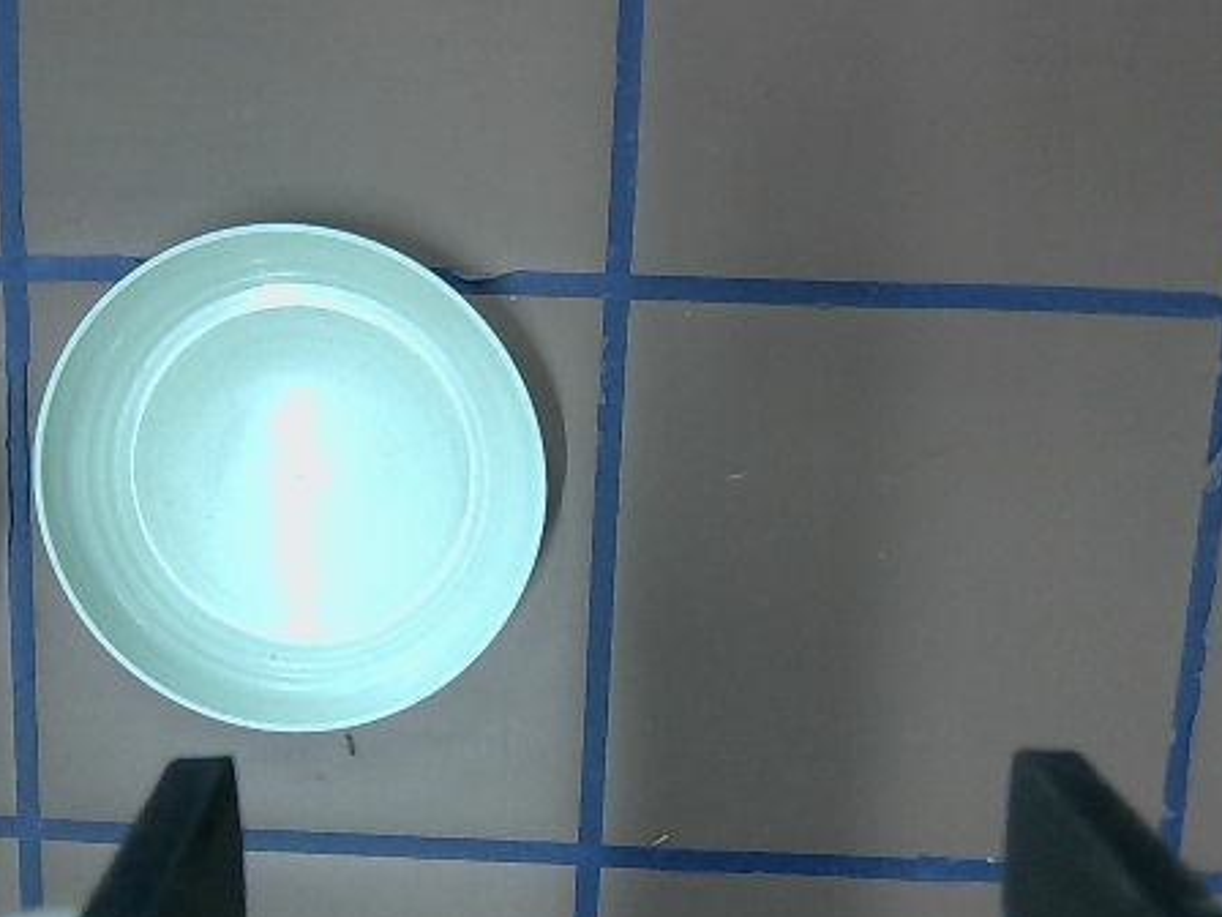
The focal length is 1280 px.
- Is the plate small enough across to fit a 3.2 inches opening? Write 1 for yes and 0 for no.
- 0
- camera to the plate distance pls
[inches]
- ~20.0 inches
